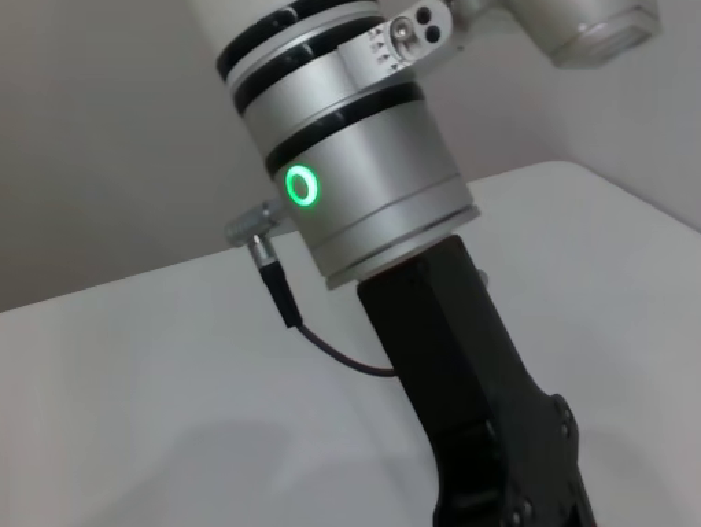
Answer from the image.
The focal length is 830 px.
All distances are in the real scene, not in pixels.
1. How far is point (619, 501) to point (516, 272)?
250 mm.
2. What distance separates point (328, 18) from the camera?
293 mm.
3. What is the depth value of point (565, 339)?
599 mm.
